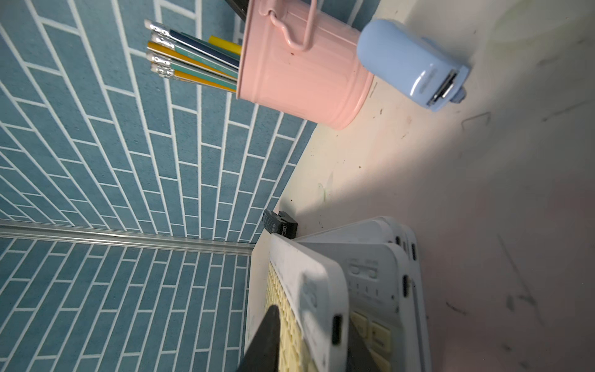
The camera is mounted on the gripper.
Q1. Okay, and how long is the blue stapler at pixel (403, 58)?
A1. ~6.7 centimeters

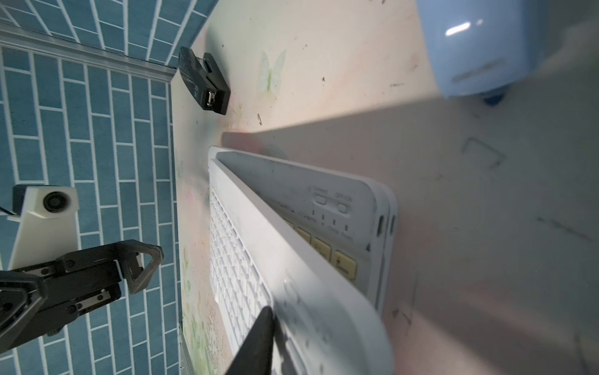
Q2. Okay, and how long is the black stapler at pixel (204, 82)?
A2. ~9.9 centimeters

